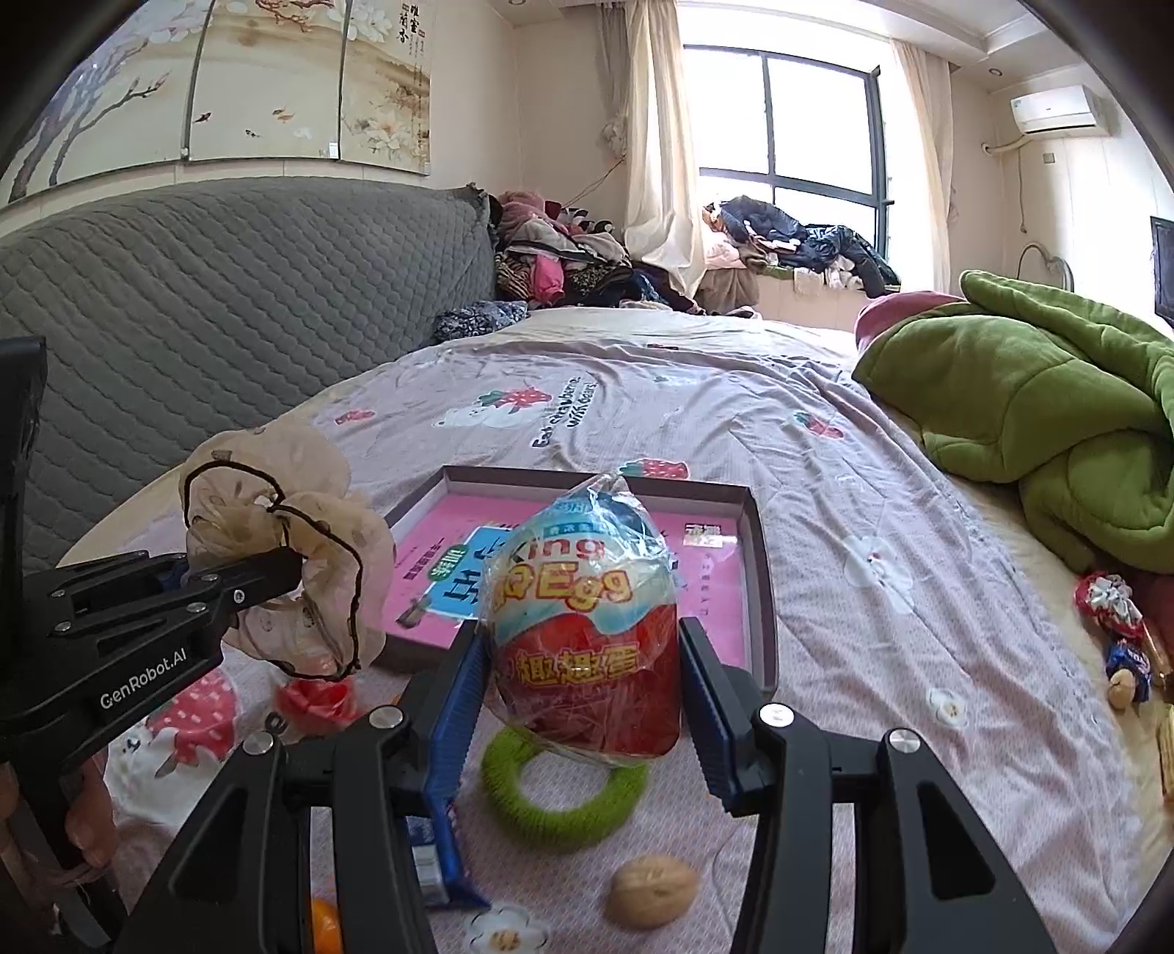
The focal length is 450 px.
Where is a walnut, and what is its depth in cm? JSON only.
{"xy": [654, 892], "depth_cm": 12.3}
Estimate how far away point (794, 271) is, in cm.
222.0
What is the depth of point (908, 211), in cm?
184.8
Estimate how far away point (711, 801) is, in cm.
17.4
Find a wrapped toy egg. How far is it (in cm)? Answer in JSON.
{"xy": [588, 624], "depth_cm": 9.4}
